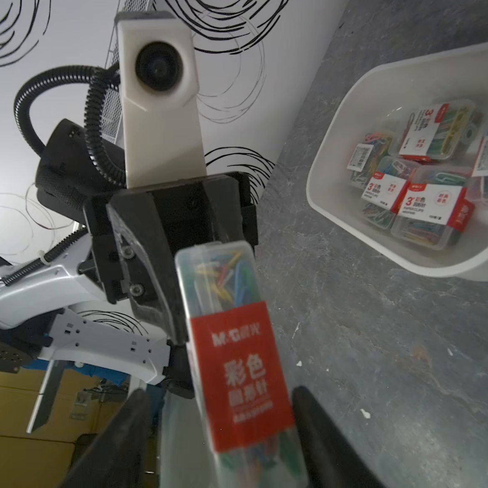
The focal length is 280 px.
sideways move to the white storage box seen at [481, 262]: 16.1 centimeters to the right
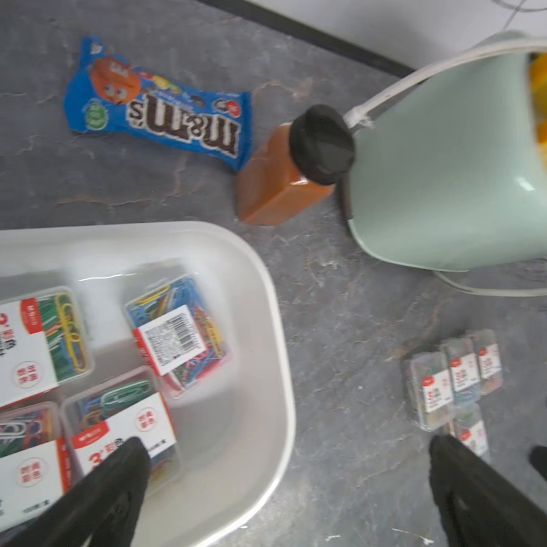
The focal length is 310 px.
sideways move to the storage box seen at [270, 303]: 1.2 centimeters to the left
